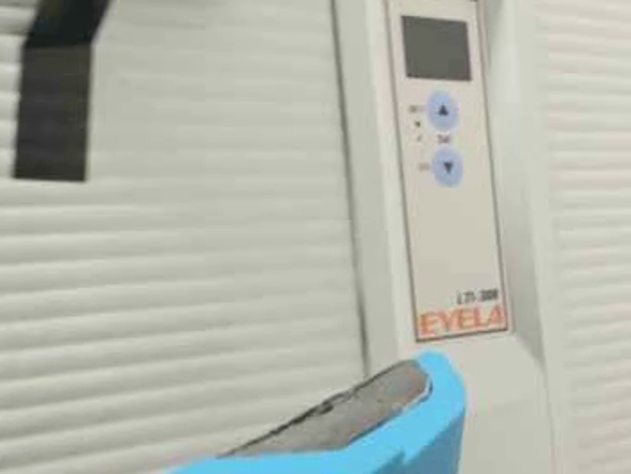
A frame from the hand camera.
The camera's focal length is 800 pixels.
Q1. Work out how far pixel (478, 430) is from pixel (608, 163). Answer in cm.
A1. About 9.4cm

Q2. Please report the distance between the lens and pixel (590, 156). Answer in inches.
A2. About 9.8in

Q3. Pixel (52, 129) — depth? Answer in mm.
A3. About 176mm

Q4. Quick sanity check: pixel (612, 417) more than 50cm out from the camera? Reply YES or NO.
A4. NO

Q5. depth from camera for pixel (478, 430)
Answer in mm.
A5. About 219mm

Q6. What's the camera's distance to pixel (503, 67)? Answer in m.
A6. About 0.233m

